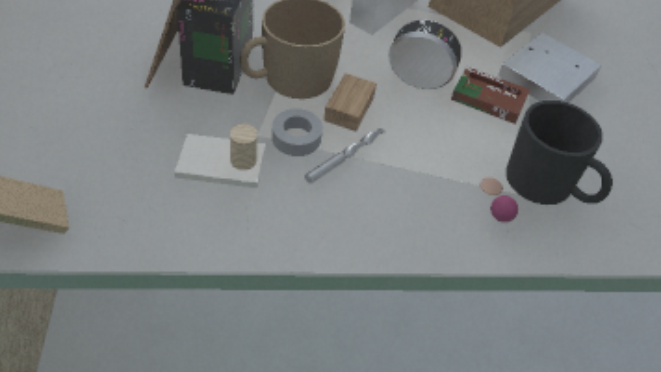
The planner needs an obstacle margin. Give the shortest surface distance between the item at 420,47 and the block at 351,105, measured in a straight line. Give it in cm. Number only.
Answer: 4
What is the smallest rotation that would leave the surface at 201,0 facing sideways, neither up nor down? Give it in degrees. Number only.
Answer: 89
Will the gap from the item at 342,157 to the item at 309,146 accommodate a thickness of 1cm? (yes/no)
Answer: Yes
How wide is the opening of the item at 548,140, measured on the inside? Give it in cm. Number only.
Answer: 7
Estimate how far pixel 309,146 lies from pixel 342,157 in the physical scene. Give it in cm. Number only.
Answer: 4
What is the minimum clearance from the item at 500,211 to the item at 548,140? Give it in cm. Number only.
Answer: 3
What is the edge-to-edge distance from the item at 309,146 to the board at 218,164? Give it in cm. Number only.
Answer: 1
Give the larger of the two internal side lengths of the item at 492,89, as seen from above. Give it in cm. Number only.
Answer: 7
